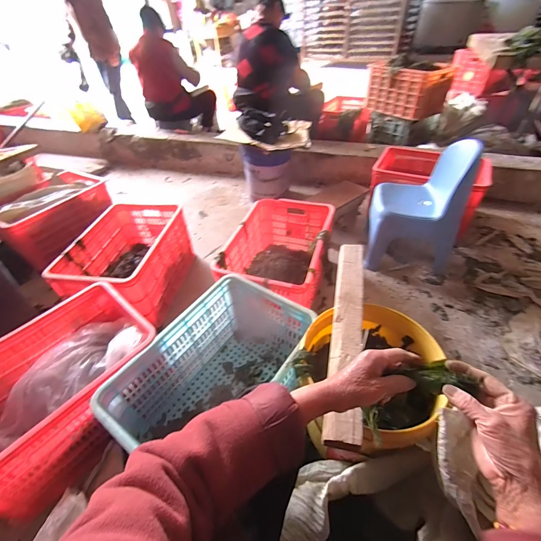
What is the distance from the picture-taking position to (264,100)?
2295 millimetres

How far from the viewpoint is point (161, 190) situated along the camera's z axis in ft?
7.58

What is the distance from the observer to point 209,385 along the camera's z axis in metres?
1.03

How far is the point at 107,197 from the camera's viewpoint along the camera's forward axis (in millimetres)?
1717

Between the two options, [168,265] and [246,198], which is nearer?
[168,265]

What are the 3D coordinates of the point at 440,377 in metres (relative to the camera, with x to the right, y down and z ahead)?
(0.228, 0.144, 0.394)

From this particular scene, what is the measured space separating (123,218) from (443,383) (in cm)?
150.3

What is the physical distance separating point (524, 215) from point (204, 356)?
2.12 m

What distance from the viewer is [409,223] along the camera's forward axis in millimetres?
1315

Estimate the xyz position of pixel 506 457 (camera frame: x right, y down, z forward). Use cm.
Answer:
(25.2, 19.9, 31.5)

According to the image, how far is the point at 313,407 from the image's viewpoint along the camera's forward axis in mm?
387

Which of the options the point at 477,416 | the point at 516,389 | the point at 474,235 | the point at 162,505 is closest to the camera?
the point at 162,505

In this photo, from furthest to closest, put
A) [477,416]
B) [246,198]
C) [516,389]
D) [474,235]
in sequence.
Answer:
1. [246,198]
2. [474,235]
3. [516,389]
4. [477,416]

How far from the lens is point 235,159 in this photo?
7.582 feet

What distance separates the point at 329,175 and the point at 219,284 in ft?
4.94

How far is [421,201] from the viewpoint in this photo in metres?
1.39

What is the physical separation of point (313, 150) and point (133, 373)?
174.0cm

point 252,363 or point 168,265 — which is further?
point 168,265

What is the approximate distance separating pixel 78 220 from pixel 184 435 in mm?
1675

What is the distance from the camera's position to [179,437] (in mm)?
343

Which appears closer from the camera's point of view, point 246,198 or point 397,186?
point 397,186

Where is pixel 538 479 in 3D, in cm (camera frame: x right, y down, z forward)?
(27.6, 21.5, 30.5)

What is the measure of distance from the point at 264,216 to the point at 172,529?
128.3 cm
